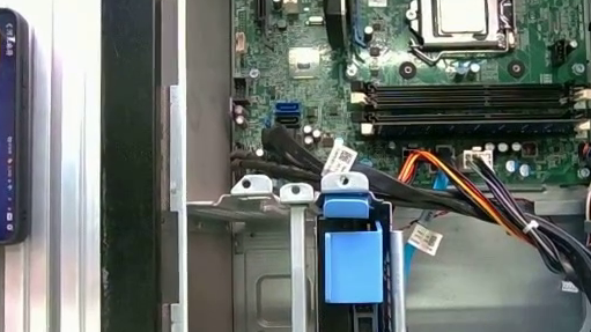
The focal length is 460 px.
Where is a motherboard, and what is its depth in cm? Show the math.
Location: (392, 48)
Edges: (234, 63), (586, 63)
Size in the image = 586 − 234 = 352 px
Actual size ≈ 24.4 cm
Depth = focal length × actual size / size in the image = 460 × 24.4 / 352 = 31.9 cm
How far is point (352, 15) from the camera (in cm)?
28.6
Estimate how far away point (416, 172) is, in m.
0.312
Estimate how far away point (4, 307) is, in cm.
32.4
